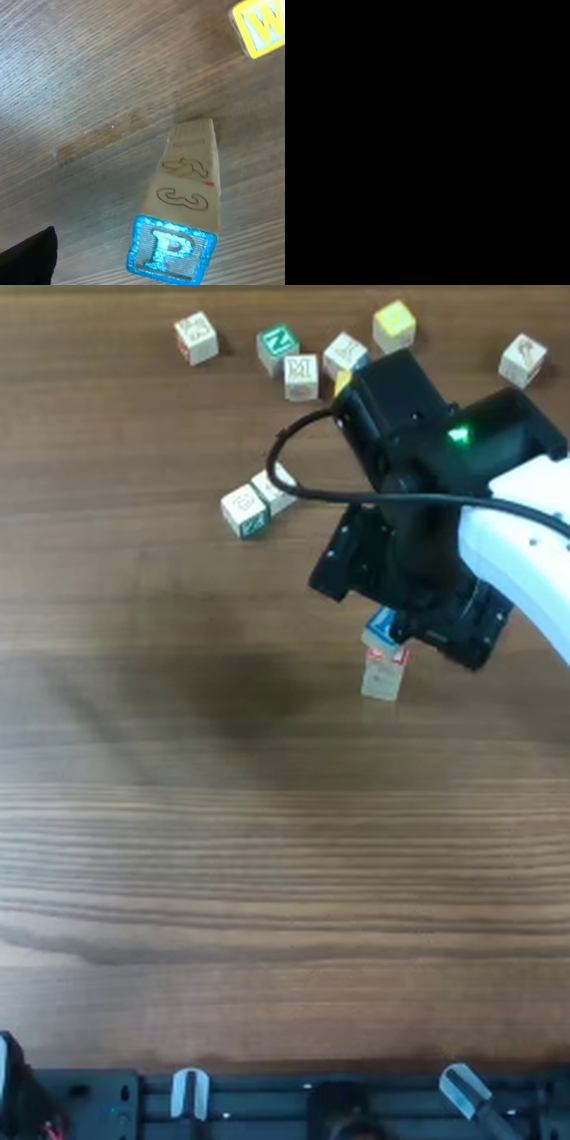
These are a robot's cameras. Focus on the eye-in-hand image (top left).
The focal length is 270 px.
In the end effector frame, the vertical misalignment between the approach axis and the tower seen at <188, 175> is 0.7 centimetres up.
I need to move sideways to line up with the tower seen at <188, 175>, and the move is 0.4 centimetres to the right.
